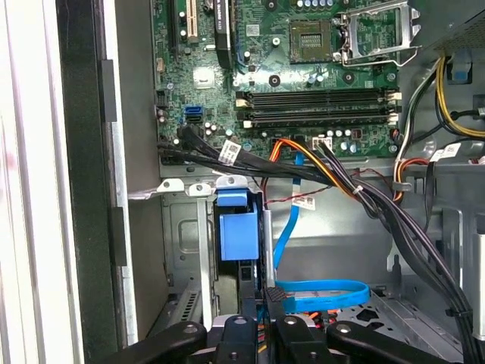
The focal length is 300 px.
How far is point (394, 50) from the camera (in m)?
0.287
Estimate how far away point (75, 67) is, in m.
0.149
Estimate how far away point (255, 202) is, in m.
0.181
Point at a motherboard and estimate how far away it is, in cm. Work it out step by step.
Pixel: (255, 72)
Endpoints: (155, 78), (397, 78)
Apparent span = 397 - 155 = 242 px
Real span ≈ 24.6 cm
Distance from the camera = focal length * real span / apparent span = 300 * 24.6 / 242 = 30.5 cm
